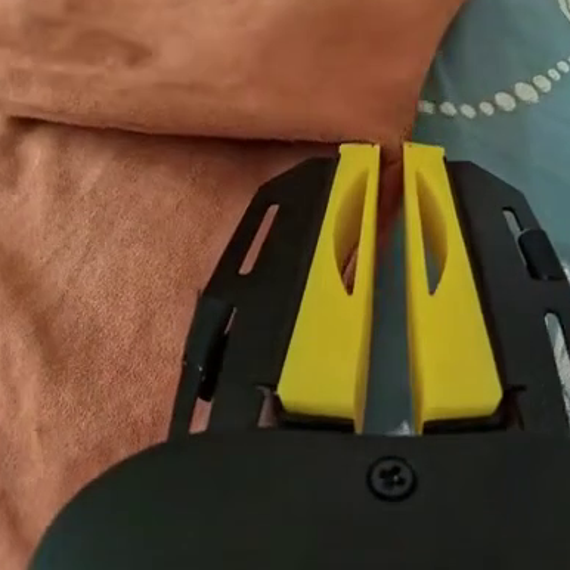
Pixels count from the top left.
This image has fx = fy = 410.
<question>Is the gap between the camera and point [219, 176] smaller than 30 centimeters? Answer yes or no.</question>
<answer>Yes.</answer>
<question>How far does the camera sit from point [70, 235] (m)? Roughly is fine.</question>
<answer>0.21 meters.</answer>
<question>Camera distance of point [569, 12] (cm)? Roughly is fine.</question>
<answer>23 centimeters.</answer>
